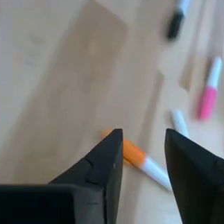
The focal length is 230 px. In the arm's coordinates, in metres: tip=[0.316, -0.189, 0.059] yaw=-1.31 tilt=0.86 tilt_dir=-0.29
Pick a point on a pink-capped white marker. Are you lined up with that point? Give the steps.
Pink-capped white marker: pixel (208, 96)
Going straight down, the gripper lands at: (90, 155)
Error right in the image ≈ 0.125 m
Error up in the image ≈ 0.067 m
Image right, in the arm's axes = (cos(yaw), sin(yaw)) = (cos(-1.31), sin(-1.31)) = (0.258, -0.966)
Image up, in the arm's axes = (-sin(yaw), cos(yaw)) = (0.966, 0.258)
Move = error right * image right + error up * image up = 0.125 * (0.258, -0.966) + 0.067 * (0.966, 0.258) = (0.097, -0.103) m
Target = tip + move = (0.316, -0.189) + (0.097, -0.103) = (0.413, -0.292) m
Distance to move = sqrt(0.097^2 + (-0.103)^2) = 0.141 m
Lined up (within 0.02 m)? 0.141 >= 0.02, so no
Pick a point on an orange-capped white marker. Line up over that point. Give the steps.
Orange-capped white marker: pixel (138, 163)
Going straight down, the gripper lands at: (90, 155)
Error right in the image ≈ 0.038 m
Error up in the image ≈ -0.005 m
Image right, in the arm's axes = (cos(yaw), sin(yaw)) = (cos(-1.31), sin(-1.31)) = (0.258, -0.966)
Image up, in the arm's axes = (-sin(yaw), cos(yaw)) = (0.966, 0.258)
Move = error right * image right + error up * image up = 0.038 * (0.258, -0.966) + (-0.005) * (0.966, 0.258) = (0.005, -0.038) m
Target = tip + move = (0.316, -0.189) + (0.005, -0.038) = (0.321, -0.227) m
Distance to move = sqrt(0.005^2 + (-0.038)^2) = 0.038 m
Lined up to begin with (within 0.02 m)? 0.038 >= 0.02, so no
